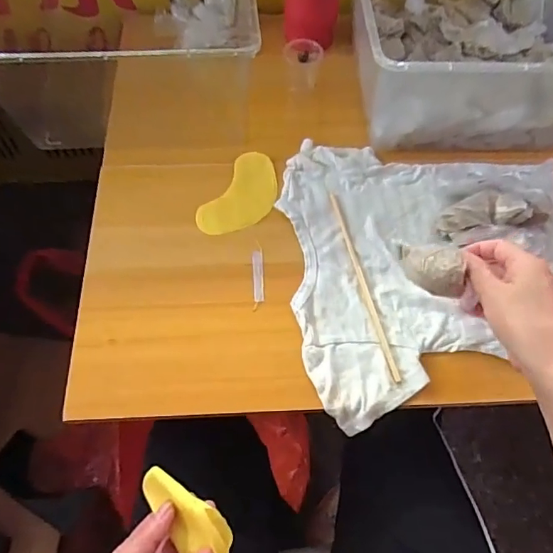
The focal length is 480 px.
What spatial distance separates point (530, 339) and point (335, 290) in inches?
7.64

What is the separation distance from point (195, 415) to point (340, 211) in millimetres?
277

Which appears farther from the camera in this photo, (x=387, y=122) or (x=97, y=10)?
(x=97, y=10)

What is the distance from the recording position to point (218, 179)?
1.857 ft

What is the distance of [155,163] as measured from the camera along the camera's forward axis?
54.6 cm

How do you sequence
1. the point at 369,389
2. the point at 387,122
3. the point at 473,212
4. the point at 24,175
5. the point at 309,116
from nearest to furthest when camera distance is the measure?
the point at 369,389 < the point at 473,212 < the point at 387,122 < the point at 309,116 < the point at 24,175

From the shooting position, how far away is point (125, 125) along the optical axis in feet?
1.899

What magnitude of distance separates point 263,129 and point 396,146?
0.167m

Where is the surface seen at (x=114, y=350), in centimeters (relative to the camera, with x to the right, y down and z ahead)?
(-15.9, 7.2, 47.2)

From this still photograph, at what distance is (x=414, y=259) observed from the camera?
0.434m

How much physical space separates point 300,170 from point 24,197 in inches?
24.98

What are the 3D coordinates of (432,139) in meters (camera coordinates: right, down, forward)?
(0.188, -0.165, 0.581)

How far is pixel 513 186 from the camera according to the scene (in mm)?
519

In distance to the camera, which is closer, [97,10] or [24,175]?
[97,10]

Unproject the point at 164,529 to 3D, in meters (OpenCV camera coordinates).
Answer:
(-0.085, 0.192, 0.365)

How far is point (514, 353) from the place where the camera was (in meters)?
0.374

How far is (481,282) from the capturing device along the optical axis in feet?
1.323

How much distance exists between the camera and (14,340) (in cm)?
77.9

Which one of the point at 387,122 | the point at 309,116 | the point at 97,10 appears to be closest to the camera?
the point at 387,122

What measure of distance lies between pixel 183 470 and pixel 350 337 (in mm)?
223

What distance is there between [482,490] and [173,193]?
2.495ft

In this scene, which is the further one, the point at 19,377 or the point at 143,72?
the point at 19,377

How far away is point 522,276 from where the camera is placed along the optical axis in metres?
0.382
